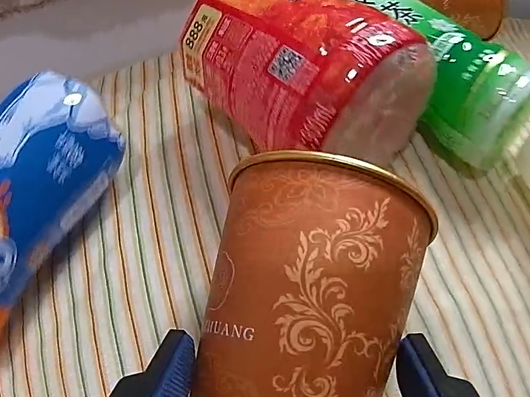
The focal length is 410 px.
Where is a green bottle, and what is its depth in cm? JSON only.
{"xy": [487, 91], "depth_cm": 16.8}
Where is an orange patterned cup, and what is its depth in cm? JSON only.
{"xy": [324, 240], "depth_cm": 10.3}
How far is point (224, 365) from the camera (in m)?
0.10
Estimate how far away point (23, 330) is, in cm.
15.6
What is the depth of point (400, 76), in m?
0.14
